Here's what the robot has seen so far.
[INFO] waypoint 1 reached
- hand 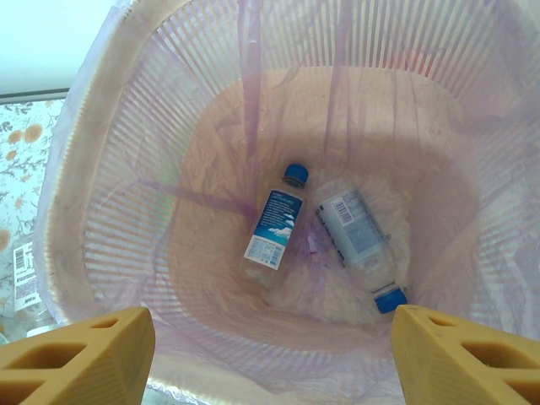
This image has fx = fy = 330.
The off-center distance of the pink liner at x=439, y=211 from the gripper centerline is 0.155 metres right.
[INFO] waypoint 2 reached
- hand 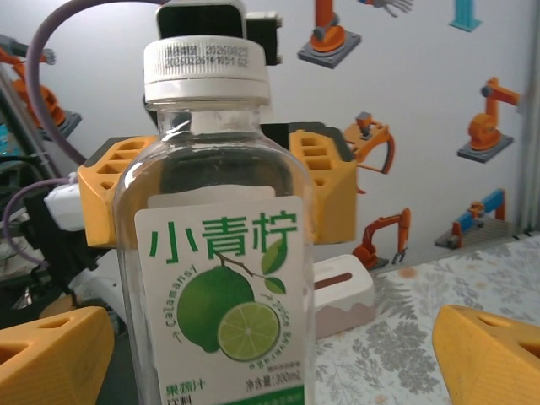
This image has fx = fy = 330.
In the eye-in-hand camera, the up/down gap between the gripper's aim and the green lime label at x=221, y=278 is 0.005 metres up.
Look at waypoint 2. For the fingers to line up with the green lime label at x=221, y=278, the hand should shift 0.016 metres left.
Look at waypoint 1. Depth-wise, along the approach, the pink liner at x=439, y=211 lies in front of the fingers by 0.201 metres.
